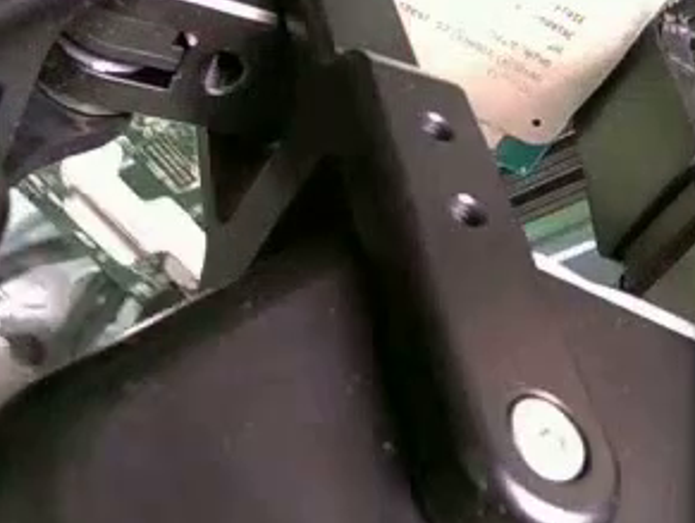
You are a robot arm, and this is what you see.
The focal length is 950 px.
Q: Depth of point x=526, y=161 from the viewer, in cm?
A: 16.7 cm
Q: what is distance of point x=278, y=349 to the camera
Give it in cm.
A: 7.2 cm
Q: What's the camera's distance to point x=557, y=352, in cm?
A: 7.4 cm
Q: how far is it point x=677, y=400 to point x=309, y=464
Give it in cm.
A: 3.9 cm
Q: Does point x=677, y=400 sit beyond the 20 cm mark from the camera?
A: no
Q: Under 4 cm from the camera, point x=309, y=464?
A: no
